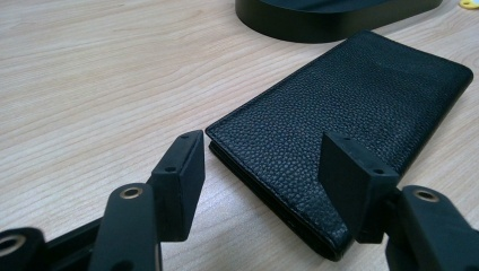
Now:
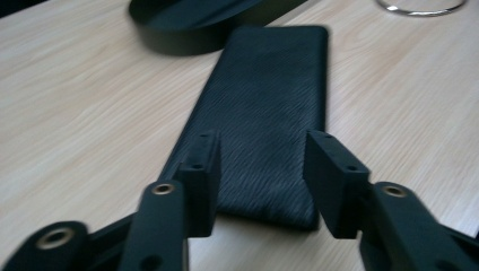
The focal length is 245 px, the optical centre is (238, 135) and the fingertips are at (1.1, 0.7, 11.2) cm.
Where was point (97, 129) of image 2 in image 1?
[197, 89]
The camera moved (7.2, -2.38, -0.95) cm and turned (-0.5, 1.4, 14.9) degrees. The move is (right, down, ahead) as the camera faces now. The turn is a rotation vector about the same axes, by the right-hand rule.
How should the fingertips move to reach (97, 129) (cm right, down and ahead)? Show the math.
Same point in image 1: (197, 89)
Lens distortion: small
Without the rotation = (197, 89) rotated by (0.5, -1.4, -14.9) degrees = (180, 100)
Parallax in x = 180 - 97 = 83 px
Pixels from centre = 180 - 238 = -58 px
Depth = (focal length * move right - pixels from centre * move ahead) / parallax = (245 * 7.2 - (-58) * (-0.95)) / 83 = (1764 - 55.1) / 83 = 1708.9 / 83 = 20.6 cm
Right of the camera = (x - centre x) * depth / focal length = (97 - 238) * 20.6 / 245 = -11.9 cm
Down from the camera = (y - centre y) * depth / focal length = (129 - 135) * 20.6 / 245 = -0.5 cm
From the fingertips = (right, down, depth) - fingertips = (-11.9, -0.5, 20.6) - (1.1, 0.7, 11.2) = (-13.0, -1.2, 9.4) cm
Is that point where the fingertips would close? no
